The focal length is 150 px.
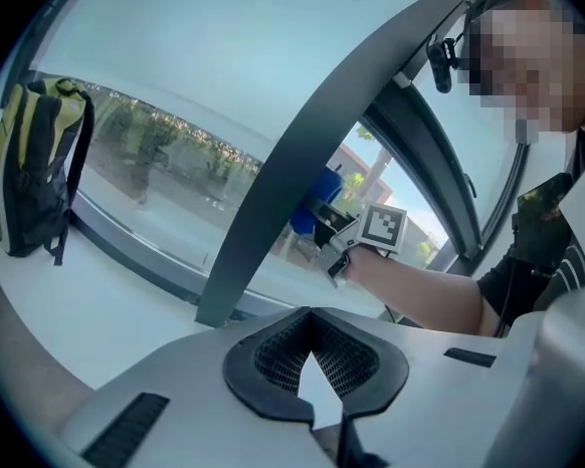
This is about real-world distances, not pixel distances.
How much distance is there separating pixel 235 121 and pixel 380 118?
0.31m

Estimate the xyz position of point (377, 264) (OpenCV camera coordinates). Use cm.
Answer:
(13.1, 4.8, 21.2)

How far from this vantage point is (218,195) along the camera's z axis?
373 millimetres

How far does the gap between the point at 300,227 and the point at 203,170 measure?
0.28 meters

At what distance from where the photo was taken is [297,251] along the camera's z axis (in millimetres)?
461

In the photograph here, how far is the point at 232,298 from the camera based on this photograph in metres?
0.31

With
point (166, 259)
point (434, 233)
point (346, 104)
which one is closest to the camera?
point (346, 104)

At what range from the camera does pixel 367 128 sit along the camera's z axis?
0.30 m

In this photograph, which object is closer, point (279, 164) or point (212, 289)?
point (279, 164)

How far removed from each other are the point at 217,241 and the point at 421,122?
2.008ft

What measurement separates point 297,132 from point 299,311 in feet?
0.71

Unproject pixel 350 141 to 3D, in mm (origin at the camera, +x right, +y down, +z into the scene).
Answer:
(139, -232, 324)

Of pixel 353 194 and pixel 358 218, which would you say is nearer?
pixel 358 218

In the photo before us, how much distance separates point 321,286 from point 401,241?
0.41 meters

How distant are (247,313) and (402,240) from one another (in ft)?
1.37

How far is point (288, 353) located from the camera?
0.08 meters

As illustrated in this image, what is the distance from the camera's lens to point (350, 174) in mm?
373

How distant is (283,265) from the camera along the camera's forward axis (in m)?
0.48

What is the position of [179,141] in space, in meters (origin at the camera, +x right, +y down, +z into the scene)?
(-0.282, -0.226, 0.296)

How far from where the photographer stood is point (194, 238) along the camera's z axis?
0.41 m

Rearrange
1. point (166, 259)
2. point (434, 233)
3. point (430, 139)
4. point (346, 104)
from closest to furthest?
point (346, 104) → point (430, 139) → point (166, 259) → point (434, 233)

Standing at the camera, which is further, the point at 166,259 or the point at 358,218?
the point at 166,259

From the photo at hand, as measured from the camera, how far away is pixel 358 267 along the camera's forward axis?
0.23 meters
